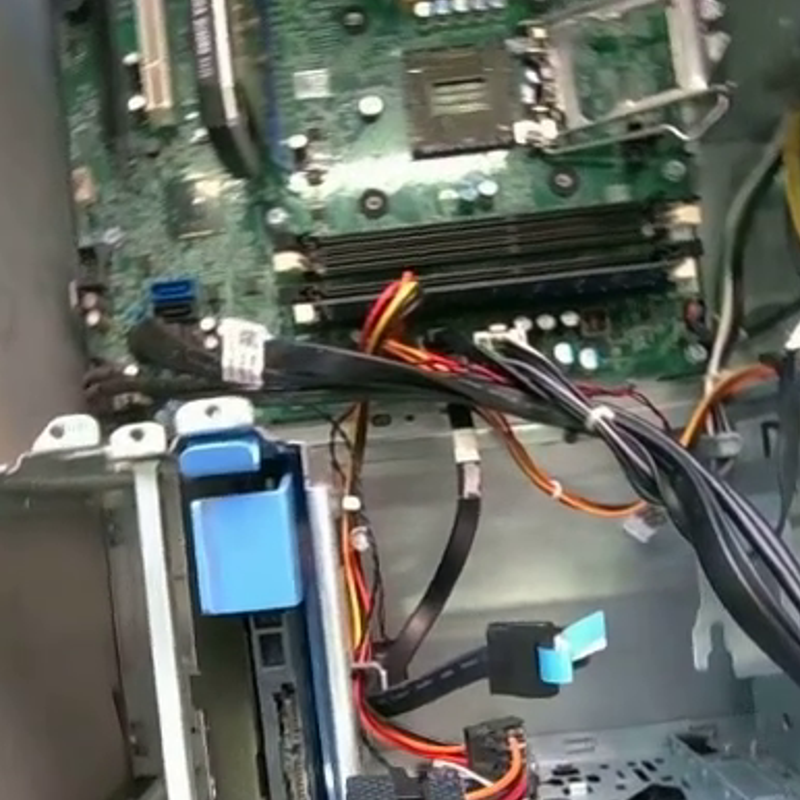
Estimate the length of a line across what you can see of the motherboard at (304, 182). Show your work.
Real size ≈ 24.5 cm
Edge pixels: (73, 182), (693, 182)
Size in the image = 693 - 73 = 620 px
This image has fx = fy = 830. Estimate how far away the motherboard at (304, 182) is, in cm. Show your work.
Distance from the camera = focal length · real size / size in the image = 830 · 24.5 / 620 = 32.8 cm
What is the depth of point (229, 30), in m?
0.26
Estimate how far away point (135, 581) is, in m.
0.34
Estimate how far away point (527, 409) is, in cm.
26.6
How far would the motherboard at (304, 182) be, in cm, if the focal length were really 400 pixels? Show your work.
Distance from the camera = focal length · real size / size in the image = 400 · 24.5 / 620 = 15.8 cm
